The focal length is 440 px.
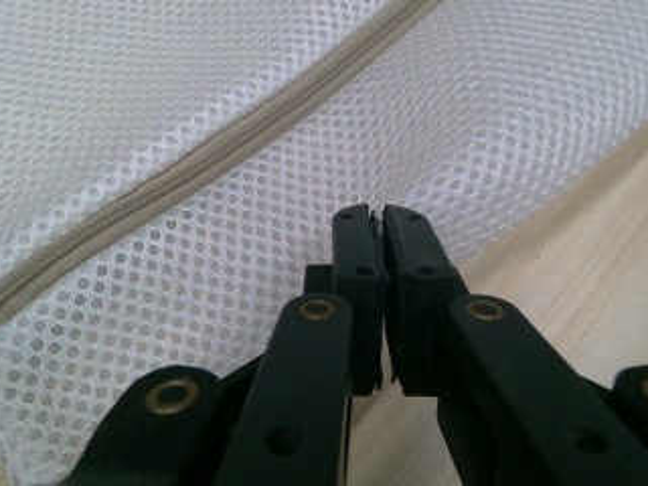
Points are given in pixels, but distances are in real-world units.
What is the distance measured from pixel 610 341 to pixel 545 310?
0.73 inches

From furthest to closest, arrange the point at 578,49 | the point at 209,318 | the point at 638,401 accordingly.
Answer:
the point at 578,49 → the point at 209,318 → the point at 638,401

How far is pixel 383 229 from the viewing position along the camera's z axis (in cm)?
10.5

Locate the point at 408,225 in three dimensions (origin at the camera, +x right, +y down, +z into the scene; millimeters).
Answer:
(19, -4, 97)

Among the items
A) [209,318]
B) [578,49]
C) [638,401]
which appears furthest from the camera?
[578,49]

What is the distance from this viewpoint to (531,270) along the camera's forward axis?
0.122 m

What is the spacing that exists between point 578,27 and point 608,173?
54 millimetres

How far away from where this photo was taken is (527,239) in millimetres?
117

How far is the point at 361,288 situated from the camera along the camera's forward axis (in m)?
0.081

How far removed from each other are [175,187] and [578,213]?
12.0 cm

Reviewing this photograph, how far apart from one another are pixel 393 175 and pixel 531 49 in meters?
0.065

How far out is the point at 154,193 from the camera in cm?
12.7

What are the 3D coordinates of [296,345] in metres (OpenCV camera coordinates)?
(-0.004, 0.015, 0.066)

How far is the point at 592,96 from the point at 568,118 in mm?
15

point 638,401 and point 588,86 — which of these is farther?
point 588,86

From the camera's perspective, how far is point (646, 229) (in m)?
0.125

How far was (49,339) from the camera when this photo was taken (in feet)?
0.316

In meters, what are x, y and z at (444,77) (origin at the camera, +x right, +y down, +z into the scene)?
(0.038, -0.052, 0.137)

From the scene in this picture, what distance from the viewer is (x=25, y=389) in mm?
93

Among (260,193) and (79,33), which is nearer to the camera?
(260,193)

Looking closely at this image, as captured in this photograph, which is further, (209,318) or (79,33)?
(79,33)

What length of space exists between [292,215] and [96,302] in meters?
0.050

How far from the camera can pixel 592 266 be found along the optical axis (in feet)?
0.400
